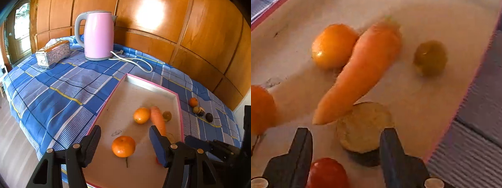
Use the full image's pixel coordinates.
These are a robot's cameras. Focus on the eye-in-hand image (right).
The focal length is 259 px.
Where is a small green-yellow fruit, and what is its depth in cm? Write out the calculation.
Position in the image: (429, 58)
Edge pixels: (430, 40), (430, 77)
Size in pixels = 77 - 40 = 37 px
True size ≈ 2.8 cm
Distance = focal length * true size / size in pixels = 259 * 2.8 / 37 = 19.6 cm
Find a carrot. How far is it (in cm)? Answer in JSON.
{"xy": [359, 70], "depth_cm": 16.5}
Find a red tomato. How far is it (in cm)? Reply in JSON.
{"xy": [327, 182], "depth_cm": 13.7}
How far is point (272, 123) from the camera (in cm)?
18.6
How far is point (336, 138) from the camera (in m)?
0.179
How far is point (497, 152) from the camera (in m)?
0.146
